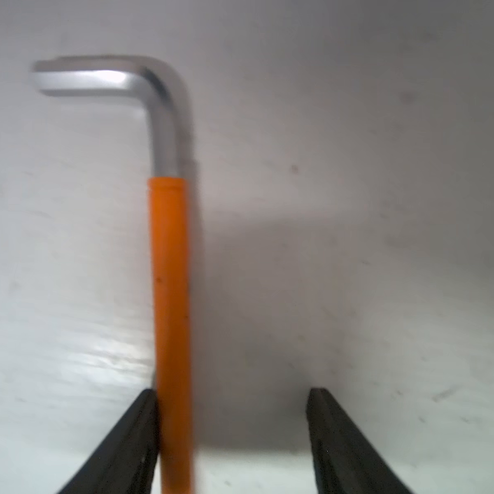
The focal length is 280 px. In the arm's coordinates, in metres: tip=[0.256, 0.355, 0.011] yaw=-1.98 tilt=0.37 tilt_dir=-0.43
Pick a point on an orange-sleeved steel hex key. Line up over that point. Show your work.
Orange-sleeved steel hex key: pixel (171, 278)
Going straight down, the gripper lands at: (232, 401)
Gap right in the picture ≈ -0.019 m
Gap up in the picture ≈ 0.043 m
Picture right, in the arm's axes = (cos(yaw), sin(yaw)) = (cos(-1.98), sin(-1.98)) = (-0.398, -0.917)
Picture up, in the arm's axes = (-sin(yaw), cos(yaw)) = (0.917, -0.398)
Move = gap right * picture right + gap up * picture up = -0.019 * (-0.398, -0.917) + 0.043 * (0.917, -0.398) = (0.047, 0.000) m
Target = tip + move = (0.256, 0.355) + (0.047, 0.000) = (0.303, 0.355) m
Distance to move = sqrt(0.047^2 + 0.000^2) = 0.047 m
Lined up already (within 0.02 m)? 0.047 >= 0.02, so no
